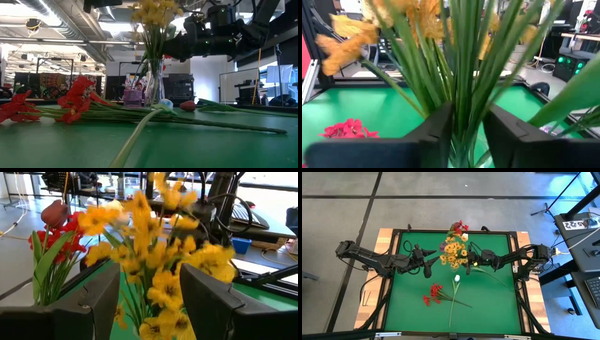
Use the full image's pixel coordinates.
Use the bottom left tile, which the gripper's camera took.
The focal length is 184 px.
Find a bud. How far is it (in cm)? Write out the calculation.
Pixel: (54, 213)
Edges: (45, 224), (67, 205)
Size in the image = √((67 - 45)² + (224 - 205)²) = 29 px
Actual size ≈ 4.6 cm
Distance = focal length × actual size / size in the image = 184 × 4.6 / 29 = 29.2 cm
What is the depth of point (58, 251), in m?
0.283
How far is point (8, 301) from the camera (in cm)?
174.4
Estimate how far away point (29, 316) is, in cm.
3.7
